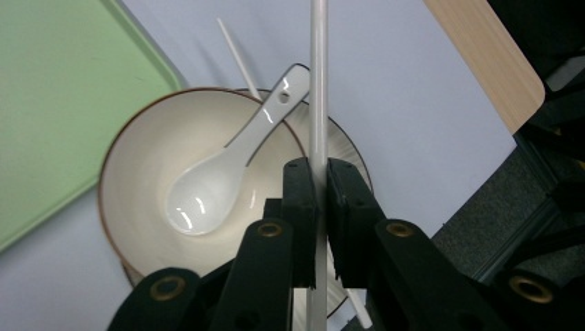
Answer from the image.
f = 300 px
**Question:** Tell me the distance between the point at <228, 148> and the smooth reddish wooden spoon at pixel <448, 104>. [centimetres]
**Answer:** I can't find the smooth reddish wooden spoon in this picture.

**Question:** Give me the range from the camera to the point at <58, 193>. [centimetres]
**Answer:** The depth is 20.9 centimetres.

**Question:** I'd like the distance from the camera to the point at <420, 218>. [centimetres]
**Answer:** About 27.4 centimetres.

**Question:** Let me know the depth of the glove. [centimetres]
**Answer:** There isn't a glove in this view.

